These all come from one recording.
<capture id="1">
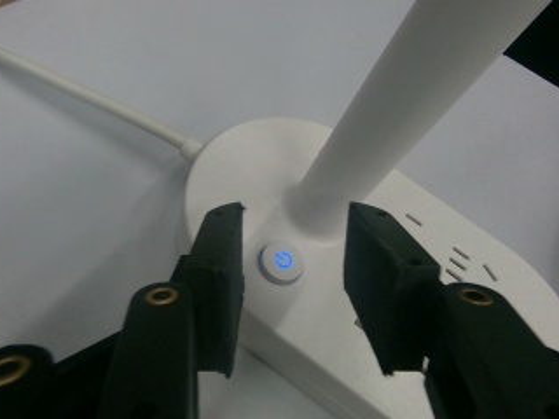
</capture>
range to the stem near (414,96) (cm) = 9.1
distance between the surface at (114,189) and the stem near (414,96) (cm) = 12.7
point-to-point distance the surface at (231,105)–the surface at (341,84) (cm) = 8.1
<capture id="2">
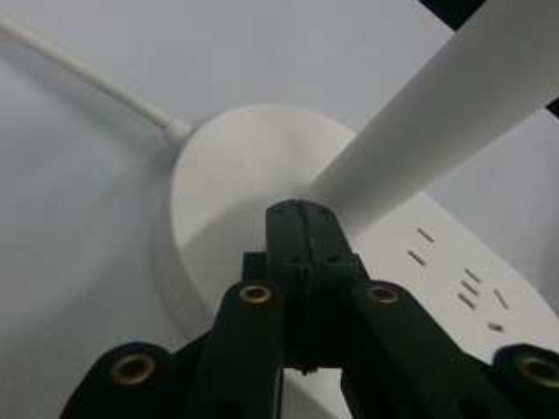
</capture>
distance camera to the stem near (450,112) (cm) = 7.8
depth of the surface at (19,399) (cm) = 9.5
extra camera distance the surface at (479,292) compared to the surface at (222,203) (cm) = 3.1
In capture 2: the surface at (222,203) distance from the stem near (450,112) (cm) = 6.6
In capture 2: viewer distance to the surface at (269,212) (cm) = 10.3
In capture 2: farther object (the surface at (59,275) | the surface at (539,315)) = surface at (539,315)
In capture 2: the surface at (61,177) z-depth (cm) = 12.6
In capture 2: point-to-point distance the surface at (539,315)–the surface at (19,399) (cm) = 18.0
